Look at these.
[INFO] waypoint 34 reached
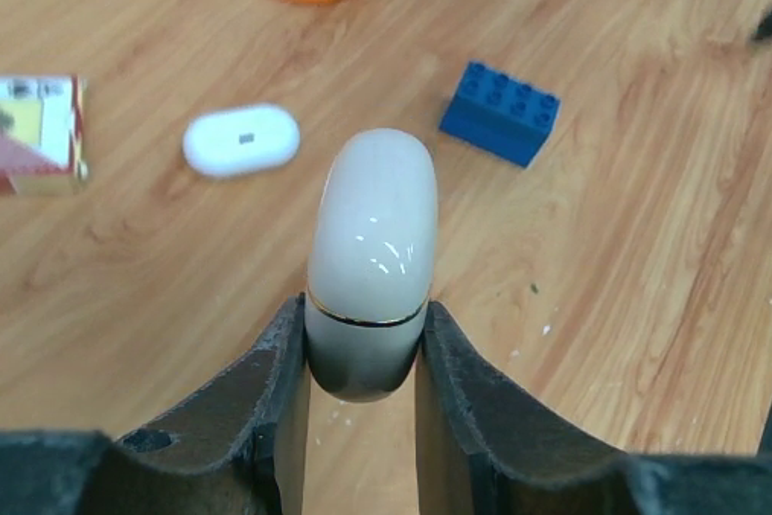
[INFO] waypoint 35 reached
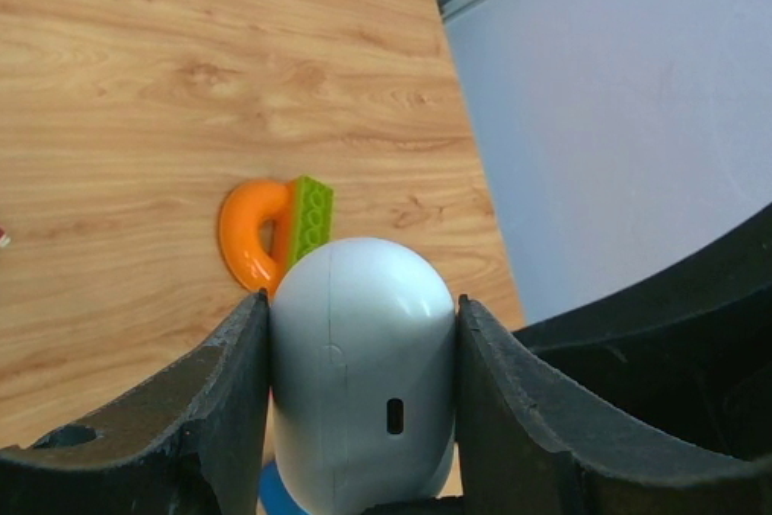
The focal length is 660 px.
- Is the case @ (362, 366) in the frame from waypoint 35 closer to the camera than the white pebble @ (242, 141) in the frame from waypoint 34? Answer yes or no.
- yes
